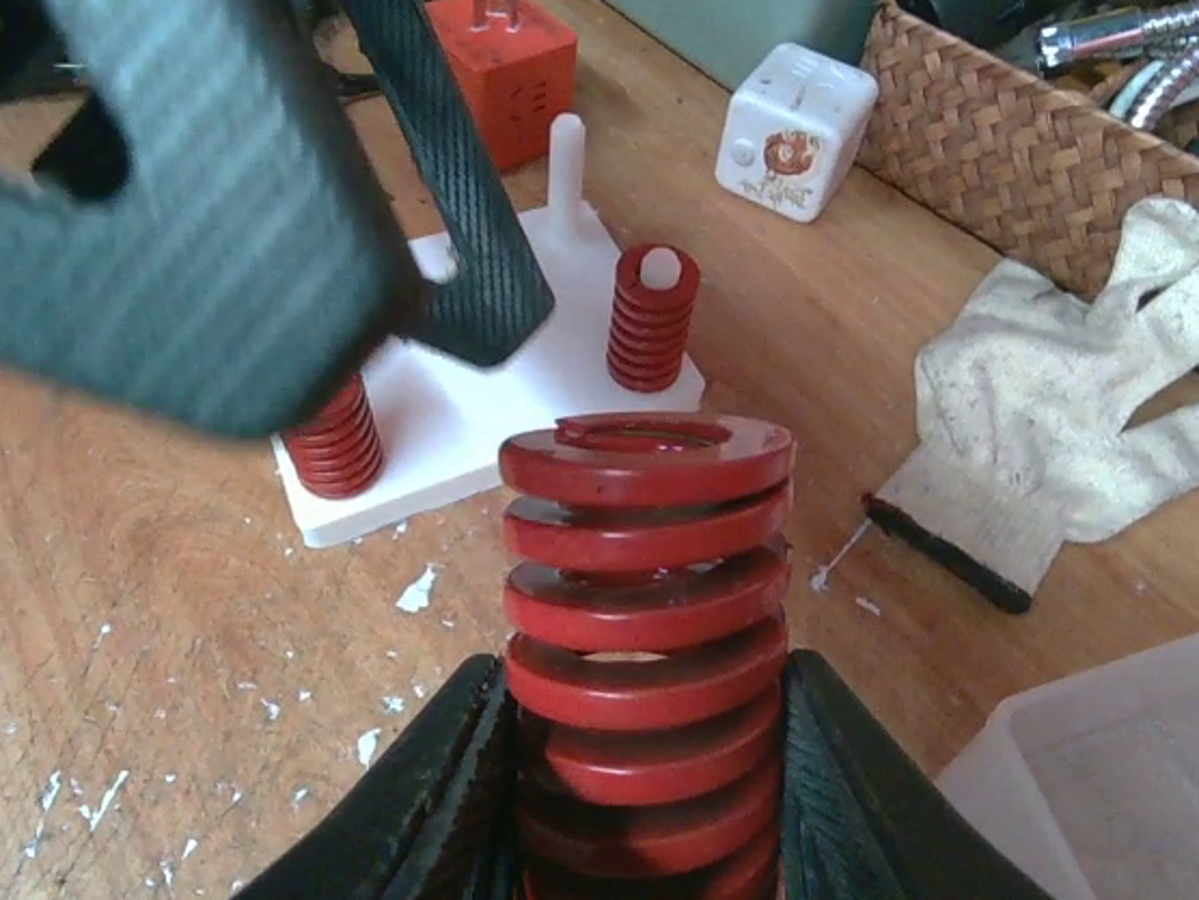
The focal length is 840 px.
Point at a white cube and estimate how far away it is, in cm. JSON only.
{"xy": [798, 130], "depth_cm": 37.9}
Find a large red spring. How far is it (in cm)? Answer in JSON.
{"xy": [648, 538], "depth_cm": 7.2}
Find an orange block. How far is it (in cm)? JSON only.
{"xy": [499, 63], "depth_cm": 37.0}
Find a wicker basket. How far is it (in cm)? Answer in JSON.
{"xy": [1083, 85], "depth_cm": 37.5}
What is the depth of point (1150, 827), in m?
0.27
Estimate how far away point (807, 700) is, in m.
0.08
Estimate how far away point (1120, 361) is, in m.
0.33
